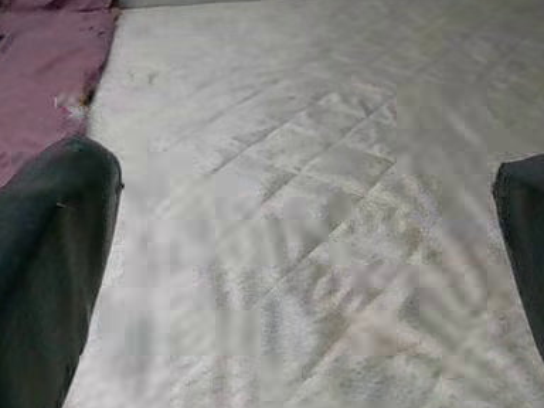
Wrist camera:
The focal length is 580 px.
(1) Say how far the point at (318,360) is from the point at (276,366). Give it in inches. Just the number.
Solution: 1.5
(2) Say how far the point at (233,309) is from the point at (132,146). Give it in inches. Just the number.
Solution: 13.7
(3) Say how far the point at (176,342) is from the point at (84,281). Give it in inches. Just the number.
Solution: 19.7
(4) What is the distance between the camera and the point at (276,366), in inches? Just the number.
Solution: 21.4
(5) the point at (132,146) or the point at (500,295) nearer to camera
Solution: point at (500,295)
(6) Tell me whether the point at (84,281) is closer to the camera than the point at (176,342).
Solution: Yep
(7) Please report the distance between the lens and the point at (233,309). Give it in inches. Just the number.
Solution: 23.5
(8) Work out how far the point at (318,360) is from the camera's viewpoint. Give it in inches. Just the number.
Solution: 21.6
